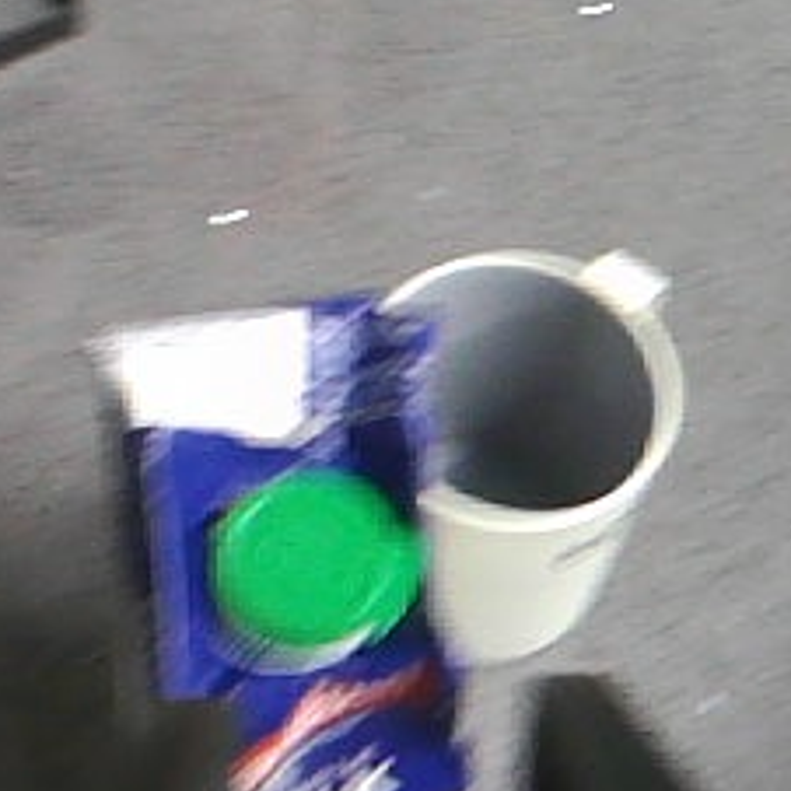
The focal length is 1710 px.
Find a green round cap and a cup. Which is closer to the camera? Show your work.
Green round cap: at (313, 558), depth ~ 30.7 cm
Cup: at (554, 355), depth ~ 48.1 cm
Depths: 30.7 < 48.1
Closer: green round cap
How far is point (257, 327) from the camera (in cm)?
32.6
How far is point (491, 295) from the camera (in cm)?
46.5
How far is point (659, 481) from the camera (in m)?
0.53
